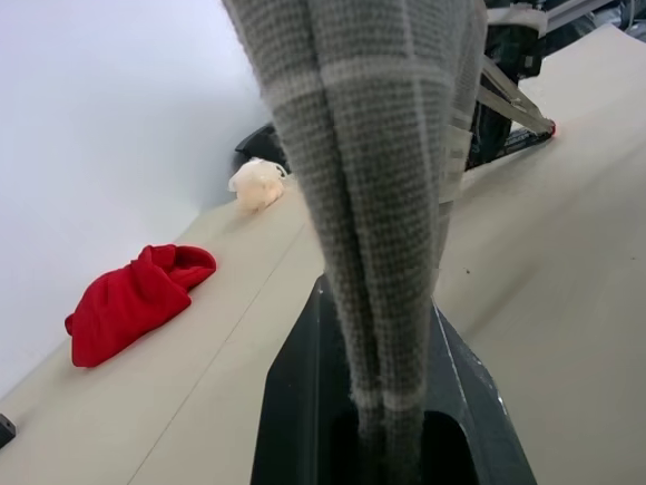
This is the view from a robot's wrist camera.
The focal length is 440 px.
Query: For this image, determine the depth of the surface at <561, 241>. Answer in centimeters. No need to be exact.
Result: 24
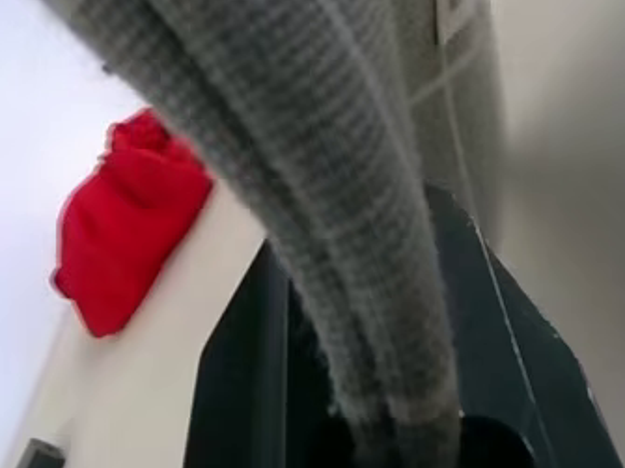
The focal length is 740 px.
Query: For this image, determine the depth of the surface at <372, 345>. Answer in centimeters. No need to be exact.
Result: 6
